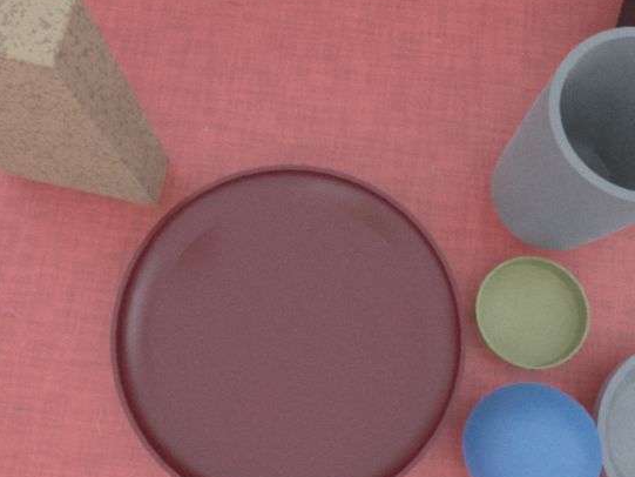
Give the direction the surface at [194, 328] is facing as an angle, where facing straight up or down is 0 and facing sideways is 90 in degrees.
about 0°
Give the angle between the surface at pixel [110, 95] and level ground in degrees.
about 90°
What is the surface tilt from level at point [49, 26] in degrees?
about 0°
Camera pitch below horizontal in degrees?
about 74°
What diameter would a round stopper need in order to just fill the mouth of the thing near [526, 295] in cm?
about 5 centimetres
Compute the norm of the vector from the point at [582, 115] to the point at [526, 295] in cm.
about 9 centimetres
